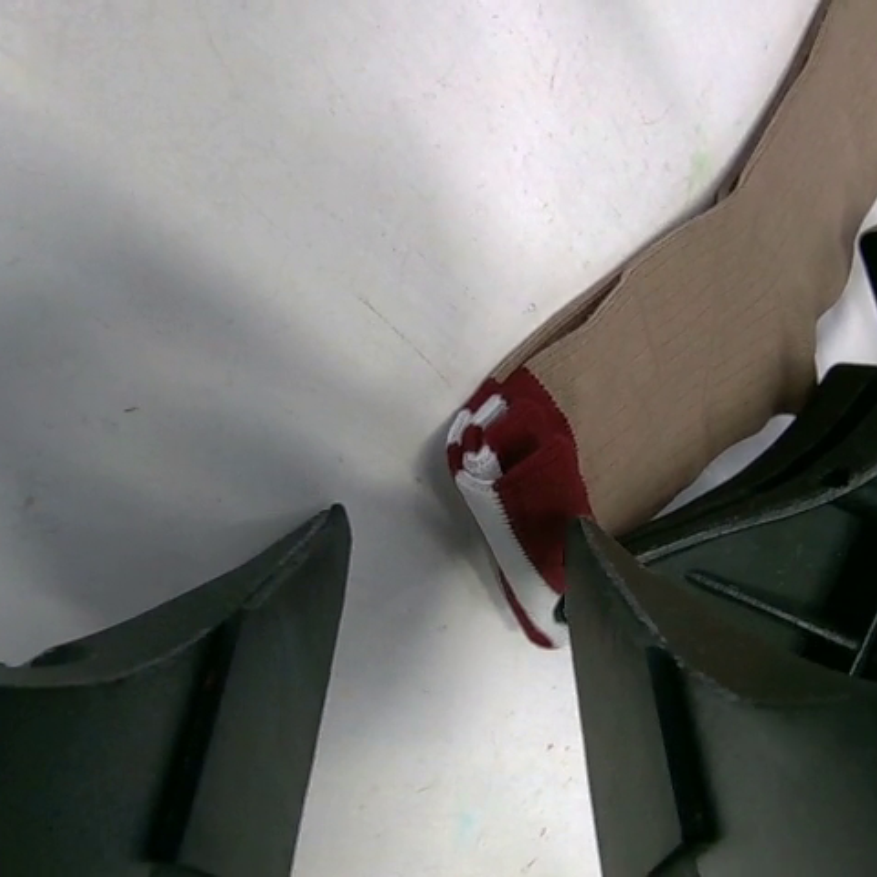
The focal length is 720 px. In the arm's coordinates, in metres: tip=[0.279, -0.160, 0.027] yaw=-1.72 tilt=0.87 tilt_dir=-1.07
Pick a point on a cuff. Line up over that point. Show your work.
Cuff: pixel (521, 466)
Where the gripper would land: (400, 497)
Offset right in the image ≈ 0.015 m
Offset up in the image ≈ 0.011 m
Image right, in the arm's axes = (cos(yaw), sin(yaw)) = (cos(-1.72), sin(-1.72)) = (-0.149, -0.989)
Image up, in the arm's axes = (-sin(yaw), cos(yaw)) = (0.989, -0.149)
Move = offset right · image right + offset up · image up = 0.015 · (-0.149, -0.989) + 0.011 · (0.989, -0.149) = (0.009, -0.016) m
Goal = tip + move = (0.279, -0.160) + (0.009, -0.016) = (0.288, -0.176) m
Length of the move = √(0.009² + (-0.016)²) = 0.018 m
Lined up before the move (within 0.02 m)? 0.018 < 0.02, so yes
